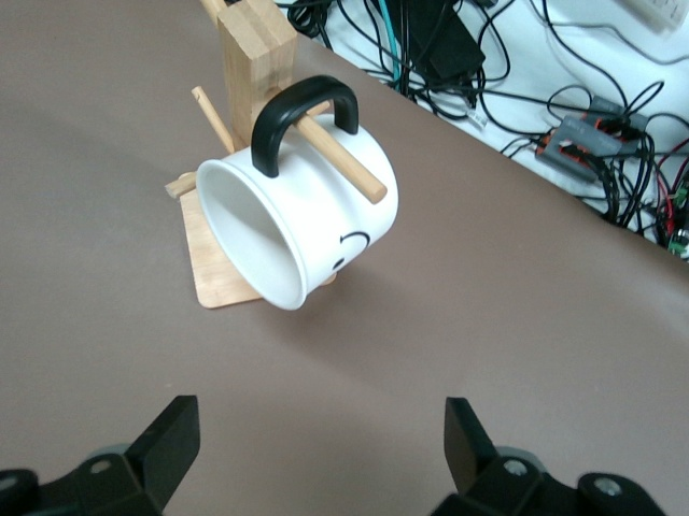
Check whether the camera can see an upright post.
yes
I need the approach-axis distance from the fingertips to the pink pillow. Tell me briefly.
I can't answer that: there isn't a pink pillow in the photo.
